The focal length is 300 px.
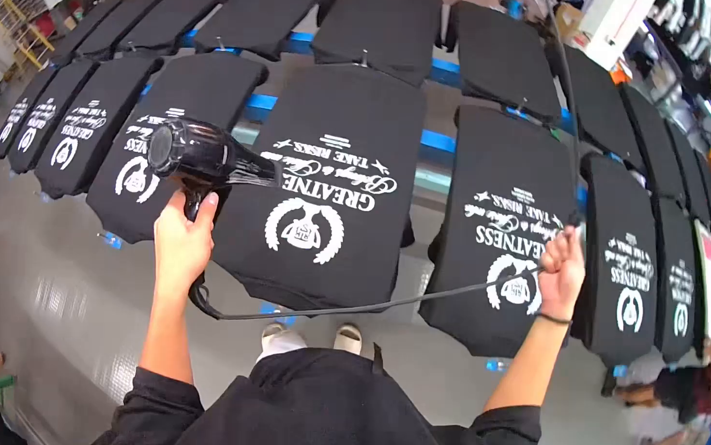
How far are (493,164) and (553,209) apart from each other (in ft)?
0.72

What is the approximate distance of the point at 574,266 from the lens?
0.36m

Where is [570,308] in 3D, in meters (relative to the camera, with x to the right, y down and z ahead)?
(0.322, 0.129, 0.344)

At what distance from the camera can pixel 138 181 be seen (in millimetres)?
662

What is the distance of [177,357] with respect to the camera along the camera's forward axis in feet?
0.92

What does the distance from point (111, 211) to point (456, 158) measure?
992mm

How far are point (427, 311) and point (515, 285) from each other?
0.735ft

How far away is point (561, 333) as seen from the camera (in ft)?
1.13

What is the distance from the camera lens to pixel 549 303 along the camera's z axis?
0.36 m

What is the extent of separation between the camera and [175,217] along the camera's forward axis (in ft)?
0.98

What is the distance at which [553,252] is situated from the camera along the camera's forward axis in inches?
15.06

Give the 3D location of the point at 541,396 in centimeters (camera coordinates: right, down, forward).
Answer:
(29.5, 26.9, 33.6)

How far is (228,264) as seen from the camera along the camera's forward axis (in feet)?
2.00

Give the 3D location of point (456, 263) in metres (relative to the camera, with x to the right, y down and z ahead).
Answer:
(0.228, 0.092, 0.642)

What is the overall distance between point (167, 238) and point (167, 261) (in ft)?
0.08

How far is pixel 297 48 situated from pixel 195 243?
87.4cm

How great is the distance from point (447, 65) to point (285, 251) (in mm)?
835

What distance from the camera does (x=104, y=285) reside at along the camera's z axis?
124.4 centimetres
